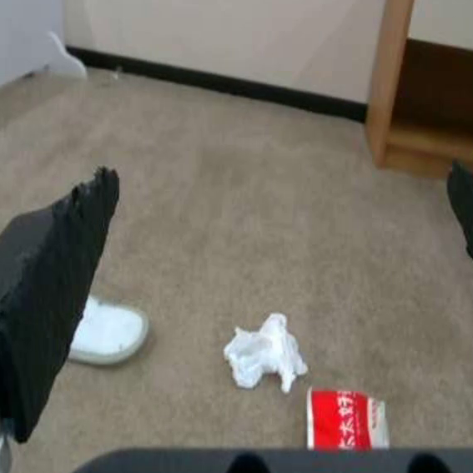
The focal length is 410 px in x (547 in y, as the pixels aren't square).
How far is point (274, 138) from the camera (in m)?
1.223
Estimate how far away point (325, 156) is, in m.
1.173
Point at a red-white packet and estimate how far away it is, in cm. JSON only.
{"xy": [344, 419], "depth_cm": 49.3}
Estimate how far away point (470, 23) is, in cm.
100.9
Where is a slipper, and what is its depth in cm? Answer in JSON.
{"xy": [111, 331], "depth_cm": 56.4}
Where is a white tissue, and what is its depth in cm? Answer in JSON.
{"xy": [269, 349], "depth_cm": 56.8}
